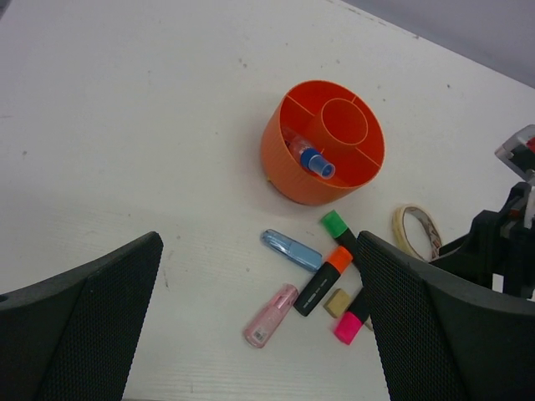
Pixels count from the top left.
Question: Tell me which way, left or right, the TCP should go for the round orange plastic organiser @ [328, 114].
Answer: right

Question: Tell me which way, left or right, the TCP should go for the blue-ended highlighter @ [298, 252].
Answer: right

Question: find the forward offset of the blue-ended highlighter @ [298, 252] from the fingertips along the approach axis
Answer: 15.1 centimeters

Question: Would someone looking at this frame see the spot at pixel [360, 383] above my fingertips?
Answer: no

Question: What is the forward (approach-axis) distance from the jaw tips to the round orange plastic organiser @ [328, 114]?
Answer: 26.7 centimeters

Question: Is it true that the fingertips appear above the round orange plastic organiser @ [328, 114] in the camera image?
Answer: no

